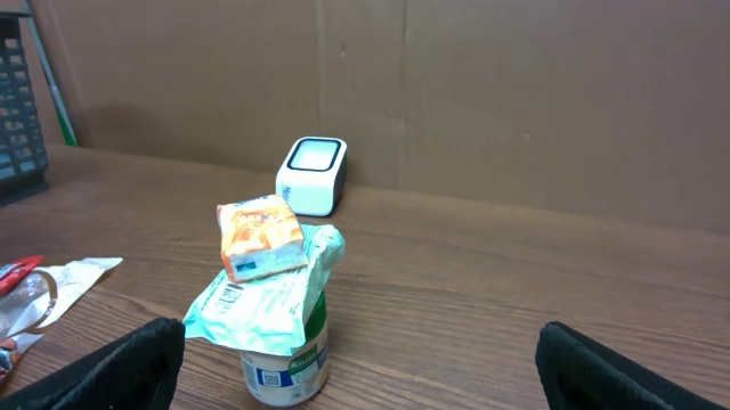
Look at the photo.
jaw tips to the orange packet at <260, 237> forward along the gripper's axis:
14.1 cm.
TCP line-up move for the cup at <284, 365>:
Left 5.3 cm, then down 13.3 cm.
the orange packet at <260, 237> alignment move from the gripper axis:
Left 6.8 cm, then down 5.1 cm.
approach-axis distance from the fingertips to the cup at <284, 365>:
11.0 cm.
